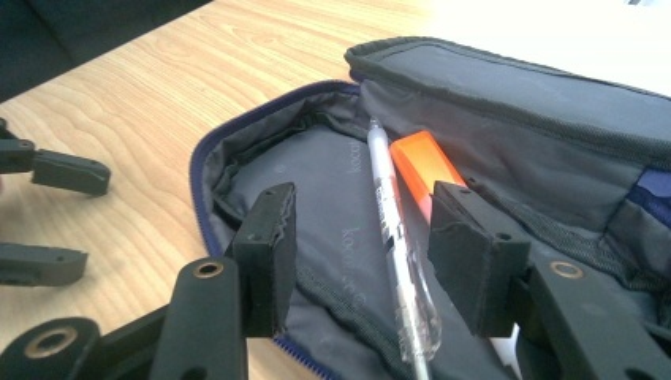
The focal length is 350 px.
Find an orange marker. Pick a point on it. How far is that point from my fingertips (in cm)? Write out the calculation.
Where the fingertips would meet: pixel (362, 209), depth ≈ 11.2 cm
Orange marker: pixel (424, 167), depth ≈ 17.2 cm
Ahead = object depth - fingertip depth = 17.2 - 11.2 = 6.0 cm
Right of the fingertips ≈ 3.6 cm
Down from the fingertips ≈ -1.8 cm
Total distance = sqrt(ahead^2 + right^2 + down^2) = sqrt(6.0^2 + 3.6^2 + (-1.8)^2) = 7.2 cm
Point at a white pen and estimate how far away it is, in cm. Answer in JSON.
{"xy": [418, 320], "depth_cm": 12.9}
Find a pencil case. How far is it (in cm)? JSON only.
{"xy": [553, 135], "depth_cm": 15.7}
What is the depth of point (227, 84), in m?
0.305
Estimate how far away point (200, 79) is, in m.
0.318
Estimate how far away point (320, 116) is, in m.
0.233
